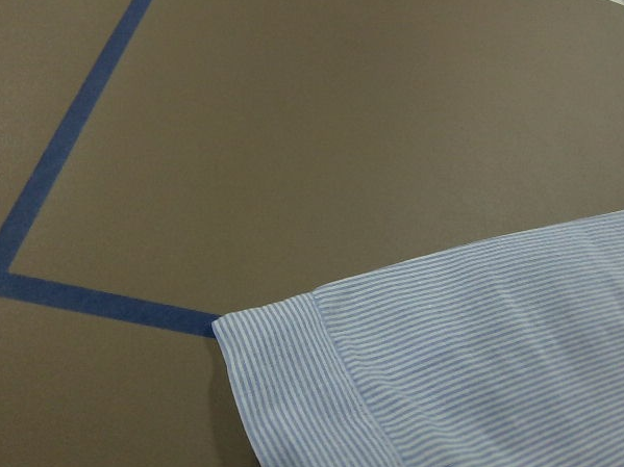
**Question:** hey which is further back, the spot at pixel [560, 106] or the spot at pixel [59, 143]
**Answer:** the spot at pixel [560, 106]

